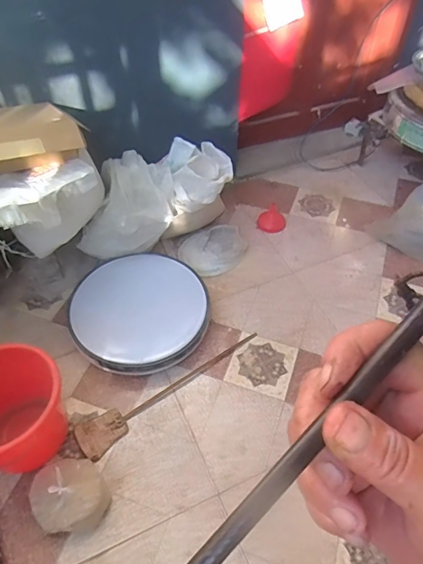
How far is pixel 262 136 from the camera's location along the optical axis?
2.295 m

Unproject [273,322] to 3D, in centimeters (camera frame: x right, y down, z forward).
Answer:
(22.4, 14.7, 158.8)

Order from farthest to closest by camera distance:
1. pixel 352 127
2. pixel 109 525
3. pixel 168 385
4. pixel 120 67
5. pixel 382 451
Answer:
pixel 352 127 > pixel 120 67 > pixel 168 385 > pixel 109 525 > pixel 382 451

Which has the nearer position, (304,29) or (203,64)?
(203,64)

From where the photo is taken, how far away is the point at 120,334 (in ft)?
4.859

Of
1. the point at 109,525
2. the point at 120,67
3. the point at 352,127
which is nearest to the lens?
the point at 109,525

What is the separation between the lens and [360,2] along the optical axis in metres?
1.968

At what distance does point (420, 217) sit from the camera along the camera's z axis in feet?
5.771

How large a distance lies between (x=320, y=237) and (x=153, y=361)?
0.916m

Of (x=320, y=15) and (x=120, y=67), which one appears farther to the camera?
(x=320, y=15)

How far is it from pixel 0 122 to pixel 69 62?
333 millimetres

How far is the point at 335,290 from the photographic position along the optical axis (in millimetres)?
1721

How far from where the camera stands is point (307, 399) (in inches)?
7.42

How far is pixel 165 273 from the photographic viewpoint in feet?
5.408

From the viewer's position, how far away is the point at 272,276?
174.8 cm

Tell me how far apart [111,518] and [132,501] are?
0.066 metres

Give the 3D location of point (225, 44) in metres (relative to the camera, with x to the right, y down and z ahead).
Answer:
(0.053, -0.905, 1.682)

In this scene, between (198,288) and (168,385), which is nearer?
(168,385)

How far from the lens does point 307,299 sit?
1689 millimetres

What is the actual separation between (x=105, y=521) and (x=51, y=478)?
186 mm

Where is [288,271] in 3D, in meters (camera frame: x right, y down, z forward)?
(0.305, -0.040, 1.757)

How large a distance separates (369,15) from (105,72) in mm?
1276

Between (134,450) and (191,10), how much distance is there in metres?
1.480
